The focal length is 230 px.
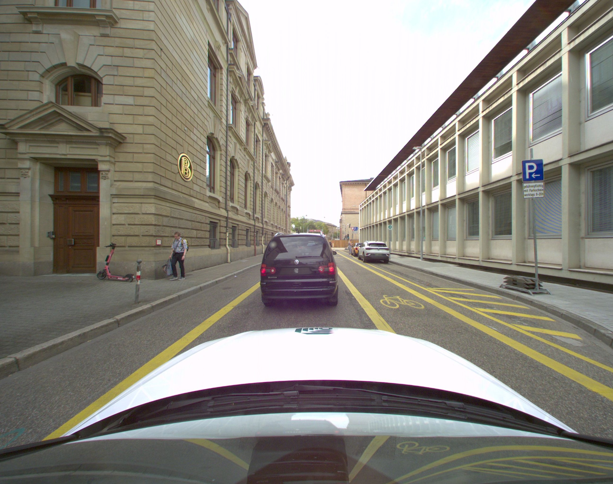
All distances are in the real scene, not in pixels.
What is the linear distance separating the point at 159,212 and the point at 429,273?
12214 millimetres

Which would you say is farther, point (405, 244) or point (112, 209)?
point (405, 244)

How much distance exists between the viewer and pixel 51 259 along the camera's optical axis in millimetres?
8418

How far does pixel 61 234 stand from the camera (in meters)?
8.58

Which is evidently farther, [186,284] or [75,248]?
[75,248]

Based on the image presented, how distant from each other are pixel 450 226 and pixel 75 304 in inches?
694

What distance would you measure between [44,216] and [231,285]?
704 centimetres

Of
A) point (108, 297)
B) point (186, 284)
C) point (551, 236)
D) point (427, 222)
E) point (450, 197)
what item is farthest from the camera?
point (427, 222)

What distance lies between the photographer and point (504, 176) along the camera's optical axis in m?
10.6

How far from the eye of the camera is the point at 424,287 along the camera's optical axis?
7.73 metres

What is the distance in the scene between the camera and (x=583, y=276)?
715 cm

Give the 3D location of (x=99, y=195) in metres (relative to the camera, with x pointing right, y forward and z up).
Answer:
(-7.93, 8.61, 1.66)

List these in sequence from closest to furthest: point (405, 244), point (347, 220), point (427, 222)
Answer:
point (427, 222) → point (405, 244) → point (347, 220)

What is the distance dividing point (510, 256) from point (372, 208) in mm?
25292

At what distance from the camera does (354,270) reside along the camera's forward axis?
1226 centimetres

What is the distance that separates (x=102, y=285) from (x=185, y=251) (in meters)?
2.48

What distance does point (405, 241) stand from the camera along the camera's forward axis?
74.0ft

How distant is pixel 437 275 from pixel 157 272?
11.7 meters

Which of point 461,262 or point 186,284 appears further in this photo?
point 461,262

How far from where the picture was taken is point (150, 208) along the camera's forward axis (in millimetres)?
8255

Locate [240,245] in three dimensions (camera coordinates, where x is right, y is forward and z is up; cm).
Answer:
(-562, 1832, -36)

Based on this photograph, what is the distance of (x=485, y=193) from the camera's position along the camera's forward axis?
11.5 metres

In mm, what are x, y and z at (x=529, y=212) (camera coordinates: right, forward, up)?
(8877, 9317, 1139)
